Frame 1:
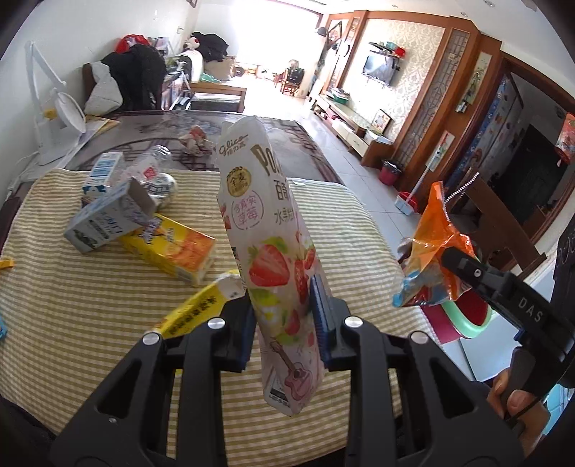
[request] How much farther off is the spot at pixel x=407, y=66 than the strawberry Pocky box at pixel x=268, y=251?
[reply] roughly 195.1 cm
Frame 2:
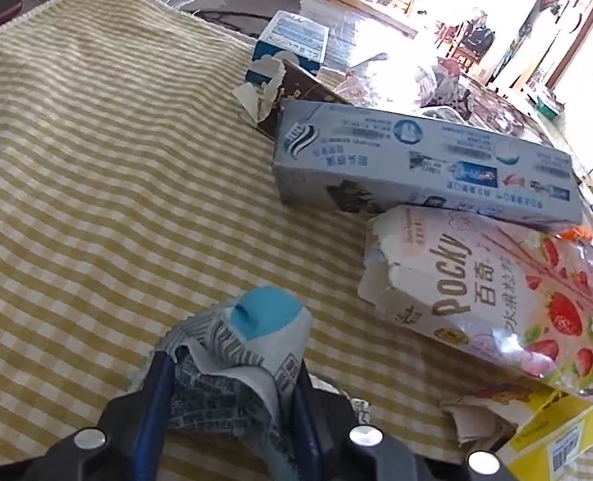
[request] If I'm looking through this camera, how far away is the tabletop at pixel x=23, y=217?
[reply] roughly 14.3 cm
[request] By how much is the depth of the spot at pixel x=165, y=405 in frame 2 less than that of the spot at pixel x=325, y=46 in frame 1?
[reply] 365.0 cm
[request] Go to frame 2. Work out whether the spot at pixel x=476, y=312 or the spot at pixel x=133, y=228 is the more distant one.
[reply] the spot at pixel x=133, y=228
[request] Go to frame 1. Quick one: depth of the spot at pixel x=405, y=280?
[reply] roughly 16.1 cm
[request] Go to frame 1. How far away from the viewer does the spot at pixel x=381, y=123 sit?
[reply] roughly 264.6 cm
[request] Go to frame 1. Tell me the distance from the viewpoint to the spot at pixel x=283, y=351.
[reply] roughly 9.3 cm
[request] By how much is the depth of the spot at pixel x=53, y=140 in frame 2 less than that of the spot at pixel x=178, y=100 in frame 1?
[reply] 114.6 cm
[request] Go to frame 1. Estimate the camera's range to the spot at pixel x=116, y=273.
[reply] roughly 22.2 cm
